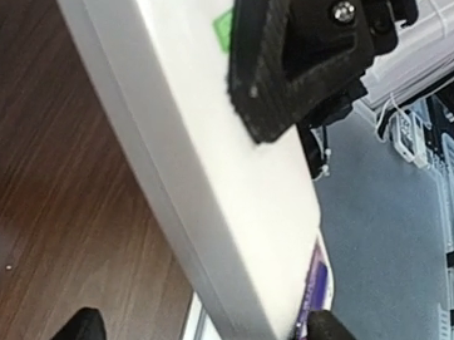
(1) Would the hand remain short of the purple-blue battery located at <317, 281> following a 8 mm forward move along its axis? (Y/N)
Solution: Y
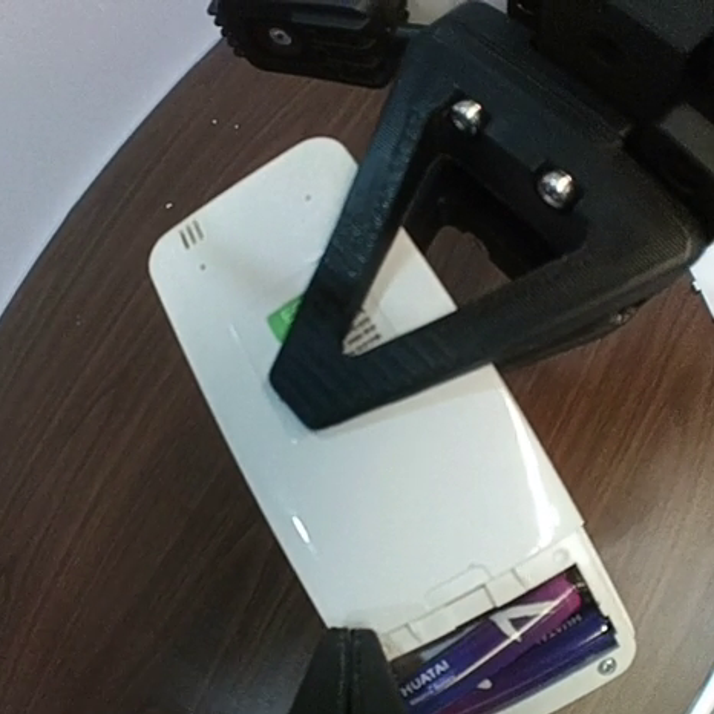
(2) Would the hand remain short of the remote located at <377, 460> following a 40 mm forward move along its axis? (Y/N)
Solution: N
